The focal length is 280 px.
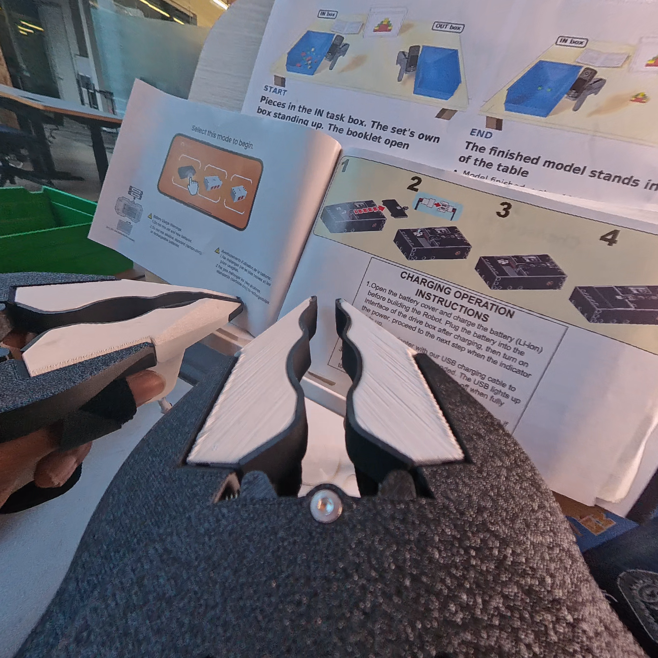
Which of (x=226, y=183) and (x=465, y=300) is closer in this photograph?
(x=465, y=300)

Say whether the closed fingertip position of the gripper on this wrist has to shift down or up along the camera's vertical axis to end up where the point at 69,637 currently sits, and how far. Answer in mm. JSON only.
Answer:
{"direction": "down", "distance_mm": 57}

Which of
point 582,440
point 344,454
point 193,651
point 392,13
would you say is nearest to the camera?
point 193,651

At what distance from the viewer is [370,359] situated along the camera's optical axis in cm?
9.4

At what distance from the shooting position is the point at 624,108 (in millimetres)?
125

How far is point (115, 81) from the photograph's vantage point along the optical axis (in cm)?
429.2

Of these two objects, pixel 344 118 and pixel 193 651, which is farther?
pixel 344 118

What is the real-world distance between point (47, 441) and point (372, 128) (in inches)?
8.66

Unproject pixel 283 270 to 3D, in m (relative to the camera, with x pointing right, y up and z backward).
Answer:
(-0.028, 0.036, -0.170)

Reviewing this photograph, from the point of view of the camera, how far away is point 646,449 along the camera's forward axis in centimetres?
11.9

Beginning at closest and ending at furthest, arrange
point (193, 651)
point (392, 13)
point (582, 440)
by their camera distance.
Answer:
1. point (193, 651)
2. point (582, 440)
3. point (392, 13)

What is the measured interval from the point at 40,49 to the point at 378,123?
25.986 feet

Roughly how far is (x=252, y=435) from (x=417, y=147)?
0.165 metres

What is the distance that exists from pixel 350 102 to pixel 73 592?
21.6 cm

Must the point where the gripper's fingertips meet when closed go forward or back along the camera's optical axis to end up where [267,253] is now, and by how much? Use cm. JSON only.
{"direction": "forward", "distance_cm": 2.0}

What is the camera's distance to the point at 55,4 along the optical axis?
14.567 feet

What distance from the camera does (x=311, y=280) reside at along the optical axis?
165mm

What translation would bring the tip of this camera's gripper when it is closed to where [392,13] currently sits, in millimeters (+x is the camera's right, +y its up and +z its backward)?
(36, 162, -2)

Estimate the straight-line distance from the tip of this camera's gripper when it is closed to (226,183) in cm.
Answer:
11.2

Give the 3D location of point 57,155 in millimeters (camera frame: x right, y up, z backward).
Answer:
(-3510, 2242, -3573)

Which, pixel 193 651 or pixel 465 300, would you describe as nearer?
pixel 193 651

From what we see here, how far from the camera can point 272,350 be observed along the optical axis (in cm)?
9.7

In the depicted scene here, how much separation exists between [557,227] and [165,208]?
24.2 centimetres

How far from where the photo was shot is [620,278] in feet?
0.397

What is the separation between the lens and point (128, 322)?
0.438 feet

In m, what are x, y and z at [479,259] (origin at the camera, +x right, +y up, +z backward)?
(0.075, 0.035, -0.139)

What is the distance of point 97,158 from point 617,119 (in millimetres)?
3584
